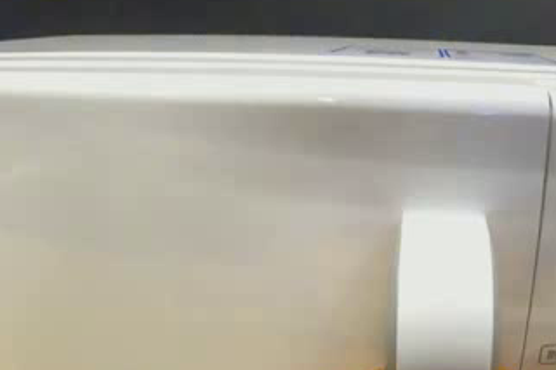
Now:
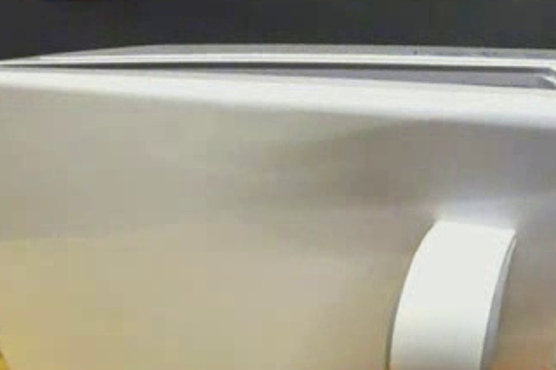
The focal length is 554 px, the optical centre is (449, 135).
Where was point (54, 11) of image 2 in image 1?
out of view
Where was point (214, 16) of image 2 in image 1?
[163, 2]
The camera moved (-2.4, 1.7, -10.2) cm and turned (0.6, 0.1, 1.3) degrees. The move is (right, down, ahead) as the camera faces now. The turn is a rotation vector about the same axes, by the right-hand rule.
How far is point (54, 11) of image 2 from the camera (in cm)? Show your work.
In image 1: out of view, so can't triangulate
Depth ≈ 59.0 cm
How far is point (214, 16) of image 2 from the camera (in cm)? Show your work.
In image 1: (163, 2)
Lens distortion: too large to triangulate
Depth ≈ 64.1 cm
